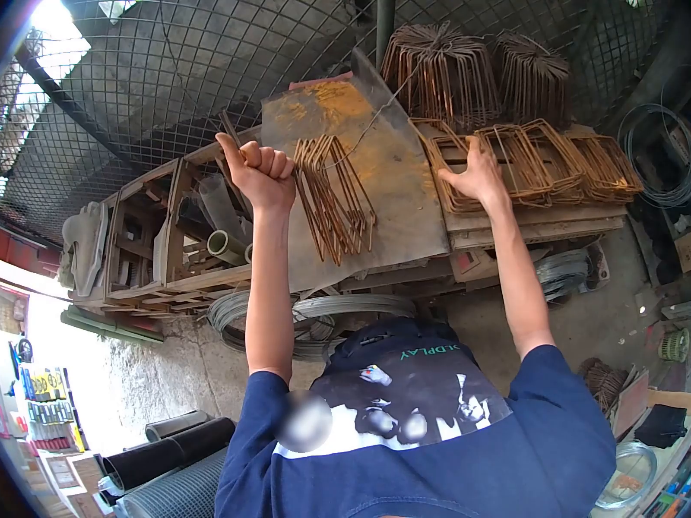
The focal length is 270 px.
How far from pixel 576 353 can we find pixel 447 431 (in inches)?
72.24

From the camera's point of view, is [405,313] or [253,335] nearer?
[253,335]

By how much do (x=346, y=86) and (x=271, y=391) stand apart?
2.549 ft

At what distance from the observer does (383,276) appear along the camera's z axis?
0.805m

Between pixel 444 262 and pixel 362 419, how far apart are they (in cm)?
63.1

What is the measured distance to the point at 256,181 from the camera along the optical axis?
0.278 meters

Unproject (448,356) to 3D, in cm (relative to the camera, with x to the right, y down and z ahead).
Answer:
(13.3, 12.9, 31.2)

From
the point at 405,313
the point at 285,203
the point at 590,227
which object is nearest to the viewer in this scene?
the point at 285,203

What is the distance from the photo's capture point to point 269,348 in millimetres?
353

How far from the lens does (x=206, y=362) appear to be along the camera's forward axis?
1.555m

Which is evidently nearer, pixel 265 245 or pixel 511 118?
pixel 265 245

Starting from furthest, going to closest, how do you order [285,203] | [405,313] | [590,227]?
[405,313]
[590,227]
[285,203]

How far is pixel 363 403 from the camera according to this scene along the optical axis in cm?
26.7

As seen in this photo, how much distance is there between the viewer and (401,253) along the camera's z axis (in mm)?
487

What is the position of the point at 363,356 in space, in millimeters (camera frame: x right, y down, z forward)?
(27, 159, 413)

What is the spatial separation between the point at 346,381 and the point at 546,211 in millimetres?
551

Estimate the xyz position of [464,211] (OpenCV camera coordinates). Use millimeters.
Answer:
(237, -95, 490)

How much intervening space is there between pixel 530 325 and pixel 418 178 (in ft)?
1.211

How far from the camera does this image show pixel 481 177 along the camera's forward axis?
35.8cm

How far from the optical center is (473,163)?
37.5cm

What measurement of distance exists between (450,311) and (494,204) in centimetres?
128.5

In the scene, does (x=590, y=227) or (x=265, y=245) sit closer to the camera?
(x=265, y=245)

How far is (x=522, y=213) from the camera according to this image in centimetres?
47.7
